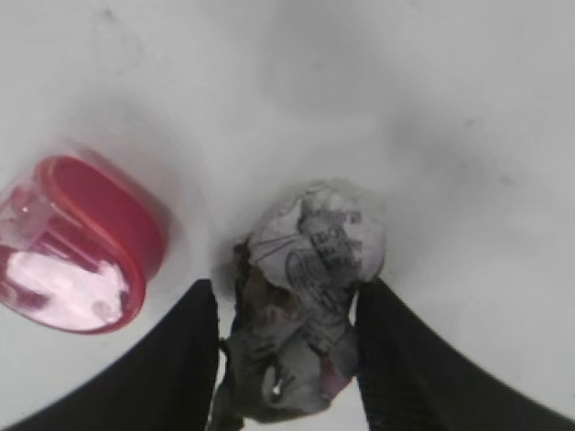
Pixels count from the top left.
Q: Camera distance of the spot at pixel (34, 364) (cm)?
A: 14.8 centimetres
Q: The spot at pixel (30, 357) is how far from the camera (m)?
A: 0.146 metres
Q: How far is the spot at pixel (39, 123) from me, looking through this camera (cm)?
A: 10.5 centimetres
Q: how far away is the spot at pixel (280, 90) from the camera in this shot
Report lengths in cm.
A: 9.9 centimetres
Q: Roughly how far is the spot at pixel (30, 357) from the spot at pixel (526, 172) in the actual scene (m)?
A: 0.154 metres
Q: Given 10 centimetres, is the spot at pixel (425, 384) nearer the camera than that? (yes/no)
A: yes
